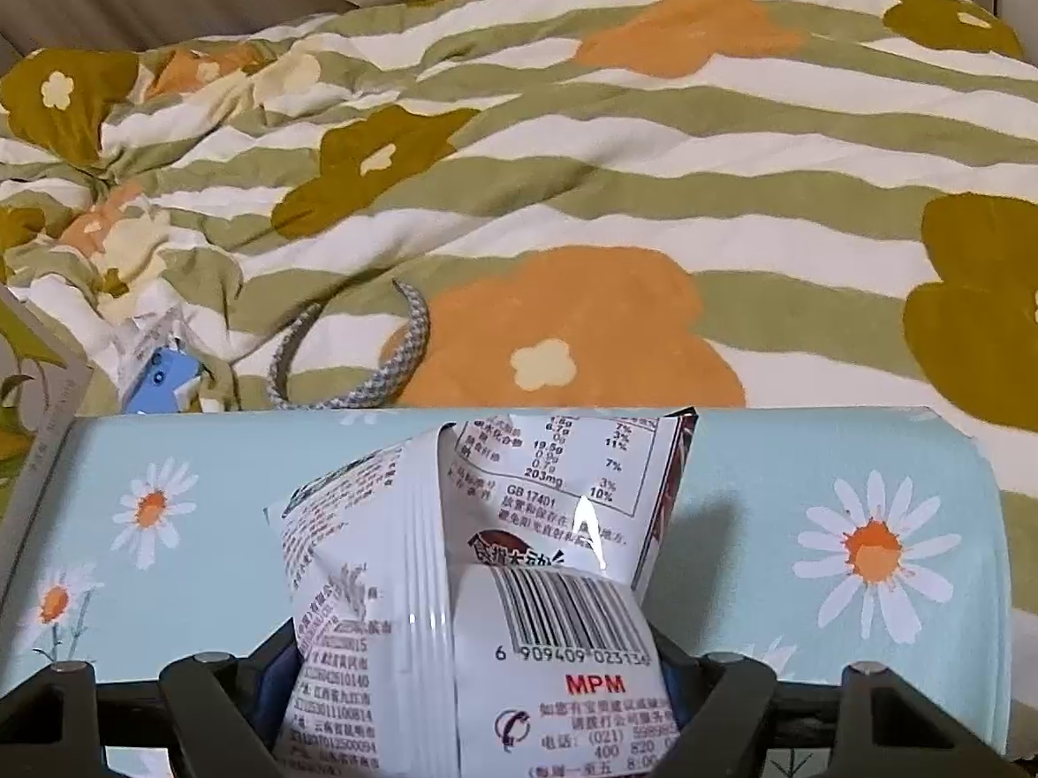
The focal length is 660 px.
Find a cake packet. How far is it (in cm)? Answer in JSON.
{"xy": [470, 570], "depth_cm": 11.3}
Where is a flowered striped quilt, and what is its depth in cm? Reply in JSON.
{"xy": [681, 176], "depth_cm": 52.3}
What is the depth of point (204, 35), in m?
1.155
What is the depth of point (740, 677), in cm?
8.9
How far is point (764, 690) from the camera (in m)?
0.084
